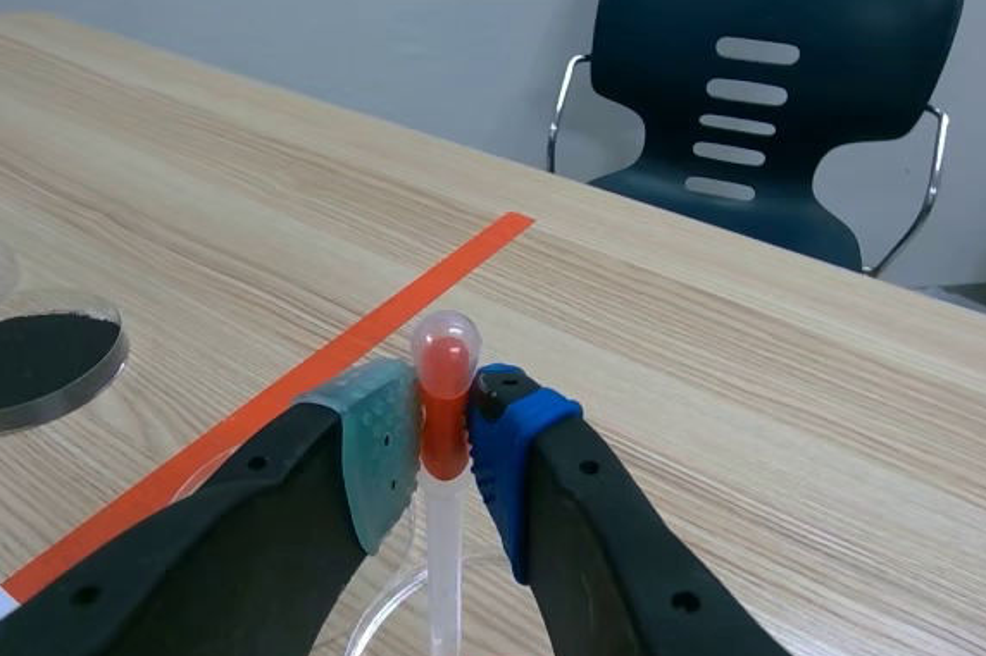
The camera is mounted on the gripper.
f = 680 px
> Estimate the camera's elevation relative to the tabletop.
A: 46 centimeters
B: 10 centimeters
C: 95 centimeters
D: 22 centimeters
D: 22 centimeters
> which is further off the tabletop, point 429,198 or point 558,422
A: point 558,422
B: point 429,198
A: point 558,422
